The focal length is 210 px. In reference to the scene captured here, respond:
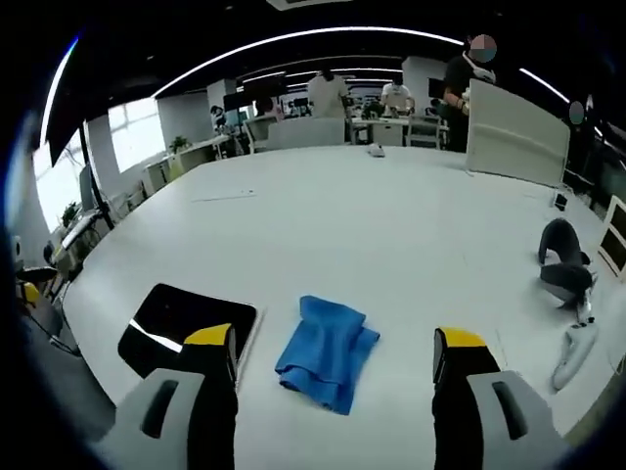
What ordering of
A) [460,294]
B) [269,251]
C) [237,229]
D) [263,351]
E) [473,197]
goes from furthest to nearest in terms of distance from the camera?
[473,197] > [237,229] > [269,251] > [460,294] > [263,351]

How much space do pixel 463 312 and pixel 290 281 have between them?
0.221 metres

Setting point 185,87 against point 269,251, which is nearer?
point 269,251

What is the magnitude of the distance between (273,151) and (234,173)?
1.184 feet

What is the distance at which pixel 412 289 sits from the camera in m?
0.233

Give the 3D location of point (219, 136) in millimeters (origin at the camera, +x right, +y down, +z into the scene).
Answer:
(-2291, -2216, 3661)

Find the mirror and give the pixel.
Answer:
(186, 329)

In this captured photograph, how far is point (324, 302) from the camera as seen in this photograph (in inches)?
8.09

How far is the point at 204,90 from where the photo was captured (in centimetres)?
401.0

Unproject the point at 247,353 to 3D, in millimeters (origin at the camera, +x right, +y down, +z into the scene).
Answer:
(-79, 119, 178)

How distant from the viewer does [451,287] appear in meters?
0.226

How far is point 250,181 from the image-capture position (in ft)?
1.995

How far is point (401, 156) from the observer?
0.750m

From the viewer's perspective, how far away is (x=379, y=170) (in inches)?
23.59

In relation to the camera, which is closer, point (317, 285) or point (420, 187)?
point (317, 285)

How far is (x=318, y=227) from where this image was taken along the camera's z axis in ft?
1.182

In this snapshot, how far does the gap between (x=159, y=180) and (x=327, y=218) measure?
5205mm

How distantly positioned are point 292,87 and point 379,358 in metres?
5.984
